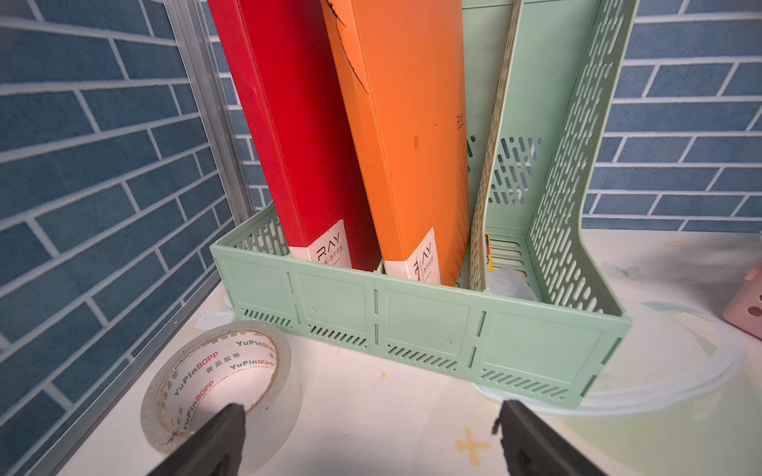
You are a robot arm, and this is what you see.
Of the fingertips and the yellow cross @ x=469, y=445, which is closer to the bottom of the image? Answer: The yellow cross @ x=469, y=445
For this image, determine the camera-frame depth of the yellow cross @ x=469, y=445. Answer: Around 18.3 centimetres
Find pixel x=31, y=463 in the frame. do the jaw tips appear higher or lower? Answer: Higher
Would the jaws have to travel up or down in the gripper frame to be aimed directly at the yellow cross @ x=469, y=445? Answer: Down
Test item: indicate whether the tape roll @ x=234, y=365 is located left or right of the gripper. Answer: Left
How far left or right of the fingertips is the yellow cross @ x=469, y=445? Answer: 6.5 centimetres to the right
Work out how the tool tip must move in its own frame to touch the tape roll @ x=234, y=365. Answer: 12.0 centimetres to the left, 9.8 centimetres down and 9.8 centimetres forward
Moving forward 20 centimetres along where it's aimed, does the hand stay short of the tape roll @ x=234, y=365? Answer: No
